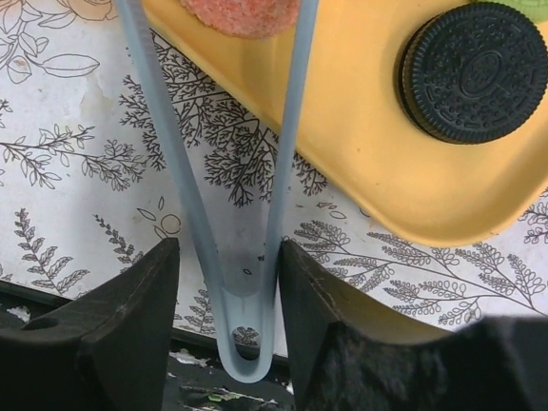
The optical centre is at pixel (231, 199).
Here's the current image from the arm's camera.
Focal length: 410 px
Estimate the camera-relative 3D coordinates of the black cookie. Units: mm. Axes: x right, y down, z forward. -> (79, -46, 131)
